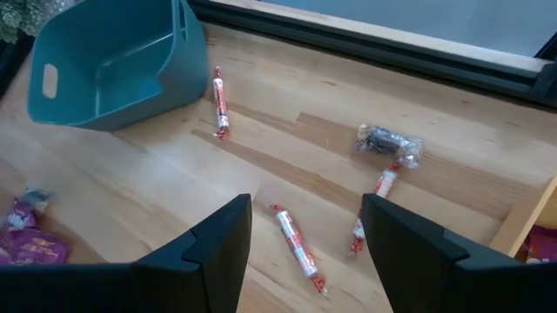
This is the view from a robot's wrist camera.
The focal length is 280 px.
Looking through the camera, the surface at (x=352, y=71) is about 289 millimeters away.
The vector from the surface at (x=183, y=129) to the surface at (x=60, y=159) has a length of 209 millimeters.
Comparing the surface at (x=346, y=91) with the surface at (x=60, y=159), the nearer to the camera is the surface at (x=346, y=91).
Seen from the camera, the surface at (x=183, y=129) lies at a depth of 342 millimeters.
